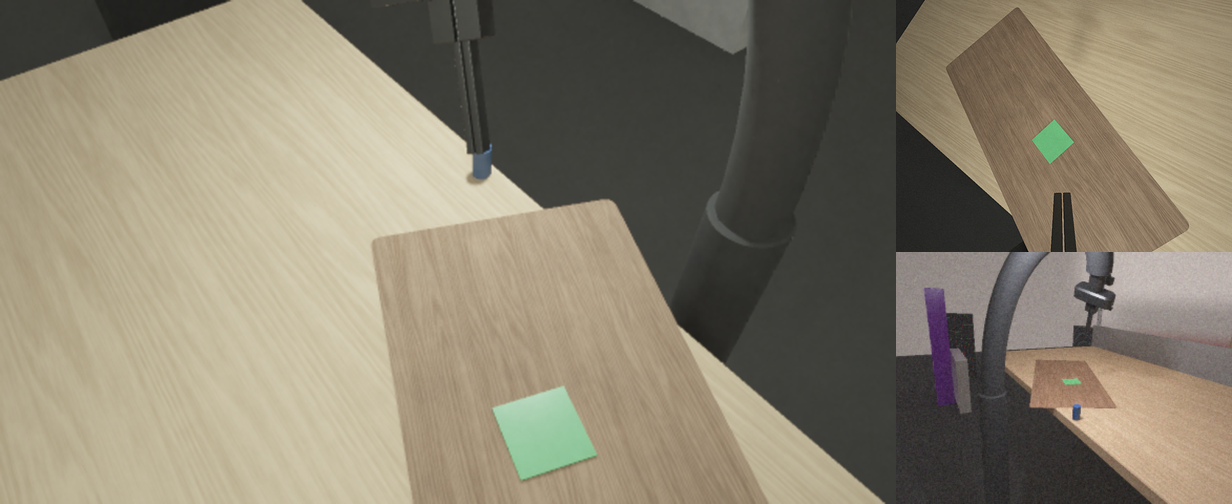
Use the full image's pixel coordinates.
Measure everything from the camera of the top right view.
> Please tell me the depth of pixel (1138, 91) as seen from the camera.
363 millimetres
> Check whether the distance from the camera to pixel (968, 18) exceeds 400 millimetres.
Yes
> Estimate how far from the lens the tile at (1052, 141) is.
388 millimetres
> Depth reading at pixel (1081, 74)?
407 millimetres
